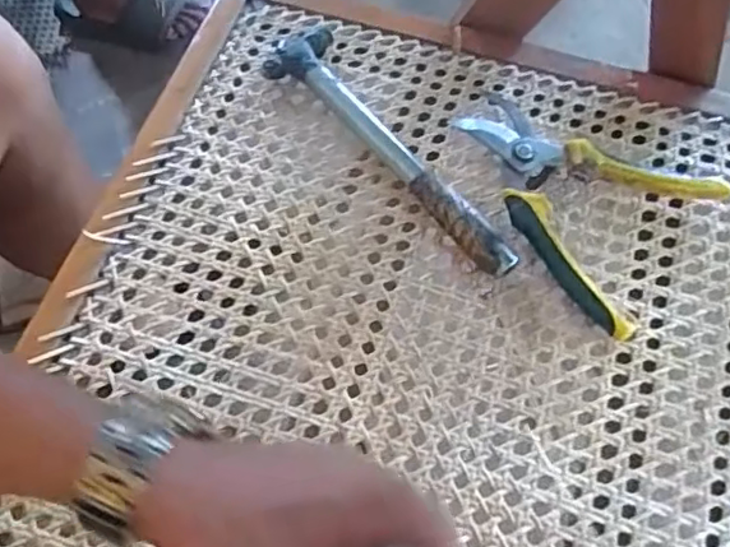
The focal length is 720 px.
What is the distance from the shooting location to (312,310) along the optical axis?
45.4 cm

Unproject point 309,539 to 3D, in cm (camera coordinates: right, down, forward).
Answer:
(-2.1, 10.0, 27.3)

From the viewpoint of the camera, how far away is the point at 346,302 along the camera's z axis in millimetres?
457

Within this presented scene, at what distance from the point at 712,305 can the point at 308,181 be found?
0.274 meters

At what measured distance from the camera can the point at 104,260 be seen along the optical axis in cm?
46.1

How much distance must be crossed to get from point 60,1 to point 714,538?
116.1cm

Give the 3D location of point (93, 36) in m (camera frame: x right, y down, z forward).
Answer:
(-0.433, -0.378, 1.135)

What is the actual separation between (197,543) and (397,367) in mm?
195

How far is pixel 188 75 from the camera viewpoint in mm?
525

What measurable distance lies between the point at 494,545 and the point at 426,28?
36.3 cm

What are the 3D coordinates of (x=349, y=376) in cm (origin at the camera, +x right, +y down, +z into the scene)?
(-1.0, 6.2, 43.6)

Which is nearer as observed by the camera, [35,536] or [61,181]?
[35,536]

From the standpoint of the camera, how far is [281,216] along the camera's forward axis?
18.94 inches

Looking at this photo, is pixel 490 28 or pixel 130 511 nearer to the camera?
pixel 130 511

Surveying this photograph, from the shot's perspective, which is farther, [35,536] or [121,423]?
[35,536]

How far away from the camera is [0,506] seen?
1.293 ft

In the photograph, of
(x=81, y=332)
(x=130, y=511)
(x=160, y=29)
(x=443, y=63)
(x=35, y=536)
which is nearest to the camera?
(x=130, y=511)

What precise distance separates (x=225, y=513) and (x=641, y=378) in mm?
281

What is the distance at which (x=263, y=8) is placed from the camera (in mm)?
559

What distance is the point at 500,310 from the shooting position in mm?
459

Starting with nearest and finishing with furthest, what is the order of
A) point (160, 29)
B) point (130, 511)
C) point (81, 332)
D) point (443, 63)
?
point (130, 511)
point (81, 332)
point (443, 63)
point (160, 29)

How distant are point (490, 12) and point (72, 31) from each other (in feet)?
2.806

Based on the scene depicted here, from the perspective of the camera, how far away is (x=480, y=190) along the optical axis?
1.626 ft
